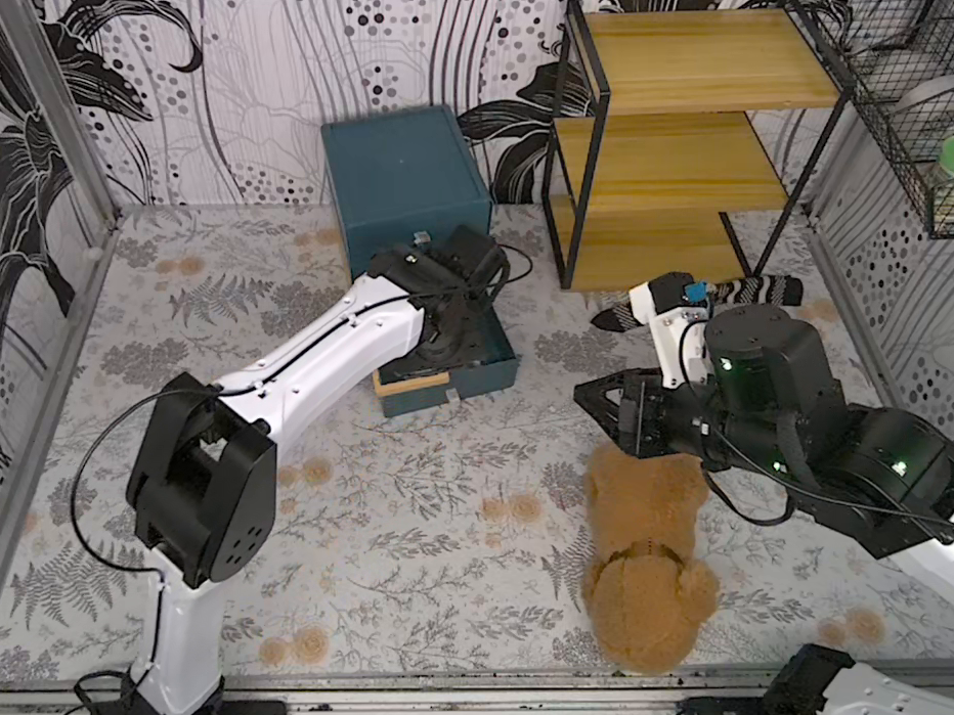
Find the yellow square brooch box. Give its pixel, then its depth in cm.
(389, 381), 89.7 cm
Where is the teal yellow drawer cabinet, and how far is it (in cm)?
(393, 186), 95.7 cm
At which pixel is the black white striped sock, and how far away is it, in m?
(777, 289), 1.103 m
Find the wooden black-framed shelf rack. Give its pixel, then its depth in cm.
(640, 181), 100.4 cm
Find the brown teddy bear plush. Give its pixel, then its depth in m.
(648, 591), 0.756 m
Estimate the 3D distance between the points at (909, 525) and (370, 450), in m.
0.635
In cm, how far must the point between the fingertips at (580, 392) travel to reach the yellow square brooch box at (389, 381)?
28.3
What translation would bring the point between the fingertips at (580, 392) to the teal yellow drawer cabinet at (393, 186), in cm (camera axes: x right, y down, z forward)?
-18.3, -22.1, 27.3
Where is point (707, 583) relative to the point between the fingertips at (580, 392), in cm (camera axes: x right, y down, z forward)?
13.9, 20.0, 6.0
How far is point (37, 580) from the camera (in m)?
0.864
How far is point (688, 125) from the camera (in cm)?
111.4
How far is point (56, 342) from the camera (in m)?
1.129
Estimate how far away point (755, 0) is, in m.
1.005
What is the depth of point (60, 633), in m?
0.829
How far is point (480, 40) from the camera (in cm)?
104.8
